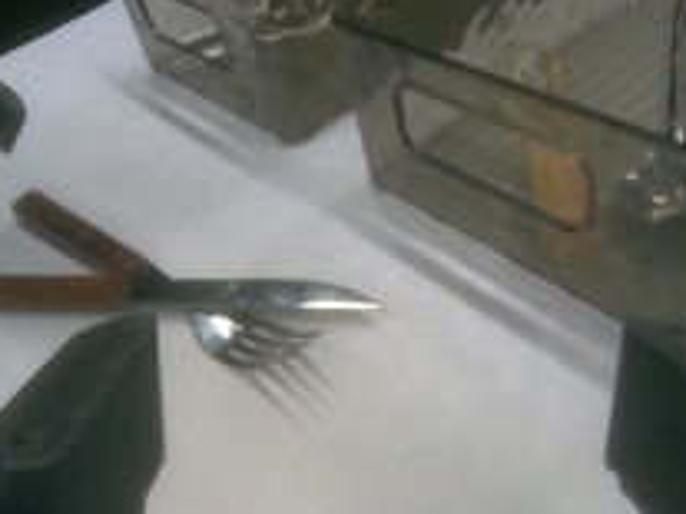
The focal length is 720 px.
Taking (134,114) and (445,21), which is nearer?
(445,21)

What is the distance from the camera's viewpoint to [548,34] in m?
0.360

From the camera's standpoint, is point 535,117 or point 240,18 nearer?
point 535,117

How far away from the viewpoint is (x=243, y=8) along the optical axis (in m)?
0.308

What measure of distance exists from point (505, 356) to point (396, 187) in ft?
0.311

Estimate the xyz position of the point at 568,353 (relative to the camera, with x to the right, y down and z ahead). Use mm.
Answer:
(73, 32, 235)

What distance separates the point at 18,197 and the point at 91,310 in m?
0.114

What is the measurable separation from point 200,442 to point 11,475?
7.11 inches

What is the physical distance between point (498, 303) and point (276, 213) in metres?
0.111

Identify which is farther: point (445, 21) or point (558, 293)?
point (445, 21)

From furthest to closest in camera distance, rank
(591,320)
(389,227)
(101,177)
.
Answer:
1. (101,177)
2. (389,227)
3. (591,320)

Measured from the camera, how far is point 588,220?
0.722ft

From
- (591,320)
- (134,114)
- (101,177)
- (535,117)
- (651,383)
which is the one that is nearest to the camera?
(651,383)

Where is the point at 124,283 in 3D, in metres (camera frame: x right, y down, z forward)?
(-0.090, 0.011, 0.292)

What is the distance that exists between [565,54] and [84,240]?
24.4 centimetres

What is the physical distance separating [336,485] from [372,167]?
144mm

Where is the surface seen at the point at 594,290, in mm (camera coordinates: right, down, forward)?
(82, 11, 238)

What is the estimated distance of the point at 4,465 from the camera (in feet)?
0.205

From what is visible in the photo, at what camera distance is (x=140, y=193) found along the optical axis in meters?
0.352

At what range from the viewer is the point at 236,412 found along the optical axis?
0.797 ft

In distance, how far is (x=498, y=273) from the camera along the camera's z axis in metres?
0.268

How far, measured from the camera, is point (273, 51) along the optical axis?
0.323m

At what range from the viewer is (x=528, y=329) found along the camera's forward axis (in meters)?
0.246
